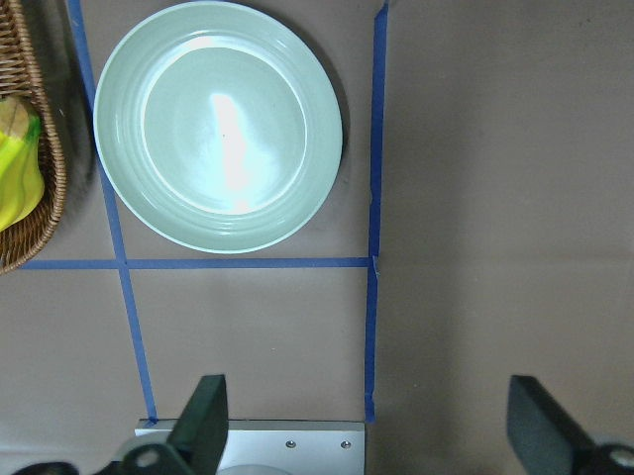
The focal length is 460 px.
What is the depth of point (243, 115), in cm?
37.8
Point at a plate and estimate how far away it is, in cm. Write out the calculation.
Location: (216, 124)
Edge pixels: (110, 180), (325, 73)
Span in the image = sqrt((325 - 110)^2 + (180 - 73)^2) = 240 px
Real span: about 19.4 cm
Distance = focal length * real span / span in the image = 460 * 19.4 / 240 = 37.2 cm
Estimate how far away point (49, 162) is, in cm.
38.7
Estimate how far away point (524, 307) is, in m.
0.445
